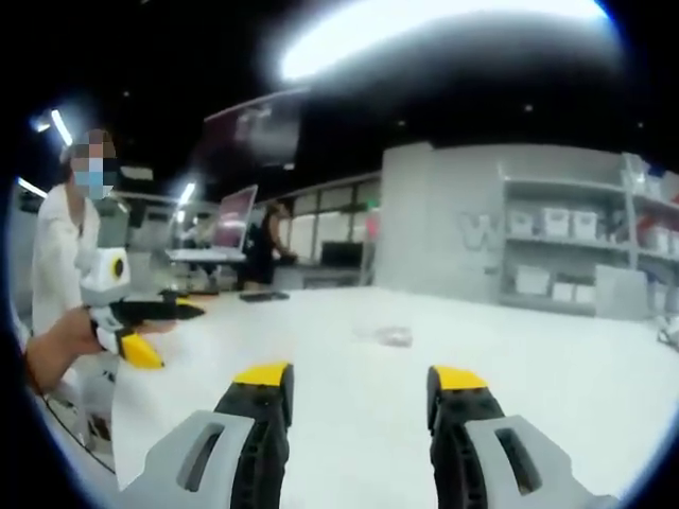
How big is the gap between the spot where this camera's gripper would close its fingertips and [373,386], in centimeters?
16.4

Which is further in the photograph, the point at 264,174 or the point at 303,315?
the point at 264,174

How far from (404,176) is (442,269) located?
4.555 feet

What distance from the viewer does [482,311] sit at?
2.570ft

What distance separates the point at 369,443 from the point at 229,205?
0.917m

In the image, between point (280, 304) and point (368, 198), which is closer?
point (280, 304)

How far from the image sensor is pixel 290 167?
2.152 ft

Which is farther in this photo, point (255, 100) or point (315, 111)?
point (315, 111)

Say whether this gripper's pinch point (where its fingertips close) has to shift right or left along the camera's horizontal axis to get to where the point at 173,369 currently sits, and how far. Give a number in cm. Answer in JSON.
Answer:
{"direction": "left", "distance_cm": 23.8}

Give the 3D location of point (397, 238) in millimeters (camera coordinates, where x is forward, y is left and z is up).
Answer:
(2968, -585, 340)

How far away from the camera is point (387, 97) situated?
208.5cm

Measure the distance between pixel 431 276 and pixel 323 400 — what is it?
8.872 feet

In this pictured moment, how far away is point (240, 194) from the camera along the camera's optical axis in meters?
0.748

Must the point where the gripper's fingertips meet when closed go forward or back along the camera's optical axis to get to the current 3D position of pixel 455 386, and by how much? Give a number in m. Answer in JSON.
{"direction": "back", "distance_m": 0.051}

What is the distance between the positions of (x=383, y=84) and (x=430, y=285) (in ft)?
8.128

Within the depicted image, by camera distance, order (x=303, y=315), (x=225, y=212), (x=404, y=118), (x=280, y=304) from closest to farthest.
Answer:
(x=303, y=315), (x=280, y=304), (x=225, y=212), (x=404, y=118)

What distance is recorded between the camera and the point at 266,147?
66.9cm

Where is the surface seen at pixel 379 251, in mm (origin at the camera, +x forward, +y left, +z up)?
(3096, -355, 160)

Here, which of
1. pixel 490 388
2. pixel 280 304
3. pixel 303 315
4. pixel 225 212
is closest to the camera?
pixel 490 388

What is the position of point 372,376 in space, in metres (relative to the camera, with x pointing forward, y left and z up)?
(0.281, -0.027, -0.156)

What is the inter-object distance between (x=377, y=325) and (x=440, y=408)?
0.493 meters

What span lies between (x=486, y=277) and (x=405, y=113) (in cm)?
223.8

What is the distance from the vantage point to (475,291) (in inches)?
94.08

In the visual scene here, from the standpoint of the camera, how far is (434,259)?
8.930 ft

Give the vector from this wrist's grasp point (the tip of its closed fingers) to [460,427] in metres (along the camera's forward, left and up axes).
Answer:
(-0.076, -0.023, 0.003)

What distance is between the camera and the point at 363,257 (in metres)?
3.055

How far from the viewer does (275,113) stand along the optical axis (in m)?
0.661
